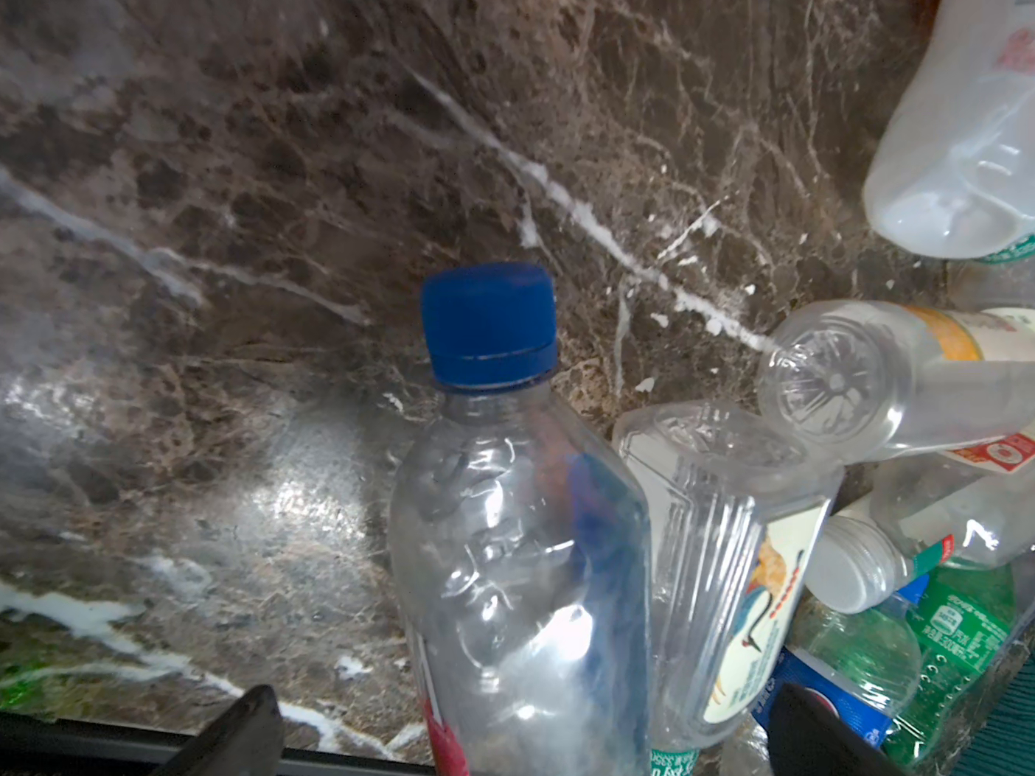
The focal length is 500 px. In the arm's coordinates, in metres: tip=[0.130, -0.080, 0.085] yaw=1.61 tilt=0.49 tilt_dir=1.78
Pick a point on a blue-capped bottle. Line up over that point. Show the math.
Blue-capped bottle: pixel (521, 536)
Where the gripper would land: (492, 658)
Gap right in the image ≈ 0.010 m
Gap up in the image ≈ 0.024 m
Image right, in the arm's axes = (cos(yaw), sin(yaw)) = (cos(1.61), sin(1.61)) = (-0.039, 0.999)
Image up, in the arm's axes = (-sin(yaw), cos(yaw)) = (-0.999, -0.039)
Move = gap right × image right + gap up × image up = 0.010 × (-0.039, 0.999) + 0.024 × (-0.999, -0.039) = (-0.024, 0.009) m
Target = tip + move = (0.130, -0.080) + (-0.024, 0.009) = (0.106, -0.071) m
Distance to move = √((-0.024)² + 0.009²) = 0.026 m
Lined up before moving (within 0.02 m)? 0.026 ≥ 0.02, so no
